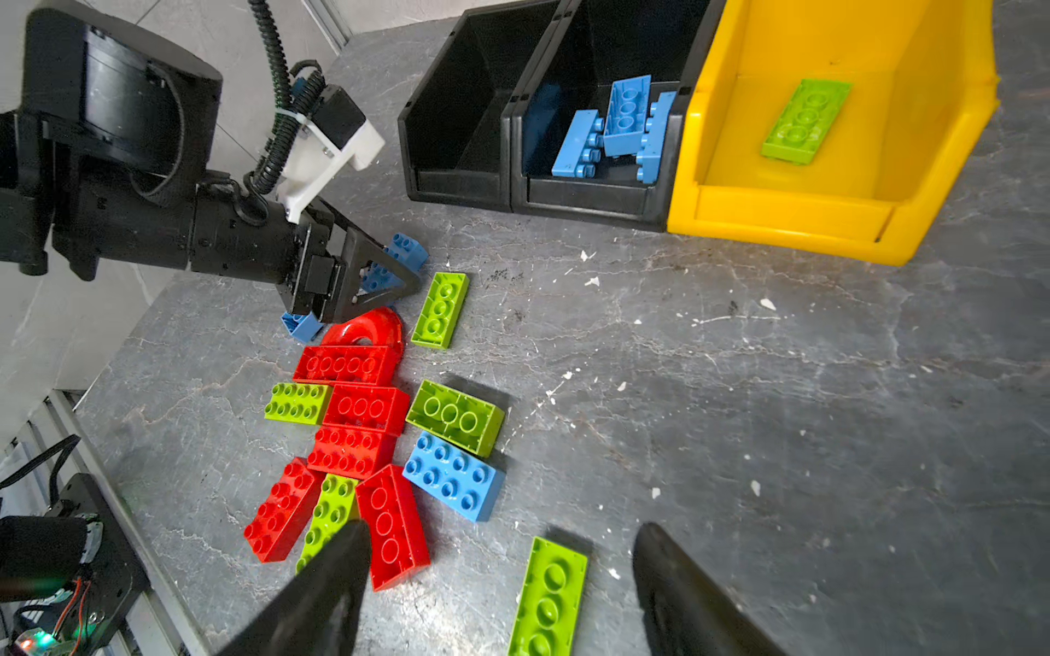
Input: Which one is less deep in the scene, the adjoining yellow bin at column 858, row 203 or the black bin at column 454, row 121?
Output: The adjoining yellow bin
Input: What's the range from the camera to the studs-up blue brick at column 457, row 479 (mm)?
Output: 238 millimetres
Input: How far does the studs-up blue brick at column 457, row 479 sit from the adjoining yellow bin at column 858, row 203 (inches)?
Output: 10.7 inches
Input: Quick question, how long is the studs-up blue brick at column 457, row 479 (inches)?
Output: 2.6 inches
